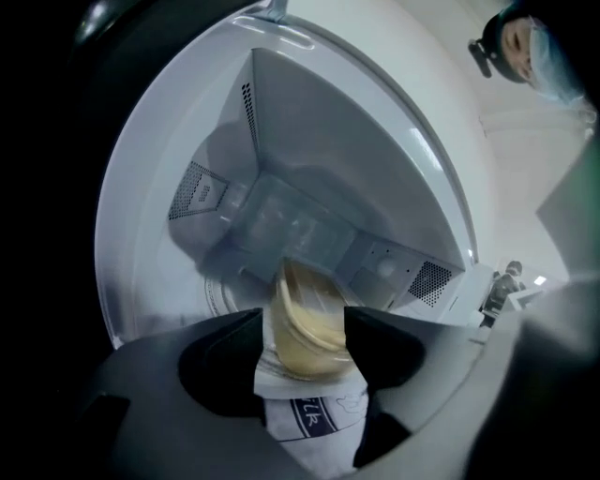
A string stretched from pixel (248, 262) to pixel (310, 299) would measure 17.1 cm.
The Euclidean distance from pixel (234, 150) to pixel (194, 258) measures 13.0 cm.
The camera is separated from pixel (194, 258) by 14.6 cm.
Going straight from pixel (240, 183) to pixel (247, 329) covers 24.3 cm.
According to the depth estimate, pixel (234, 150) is 11.6 cm from the camera.
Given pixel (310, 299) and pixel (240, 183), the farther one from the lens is pixel (240, 183).
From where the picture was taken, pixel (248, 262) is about 26.0 cm away.
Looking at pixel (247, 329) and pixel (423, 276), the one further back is pixel (423, 276).
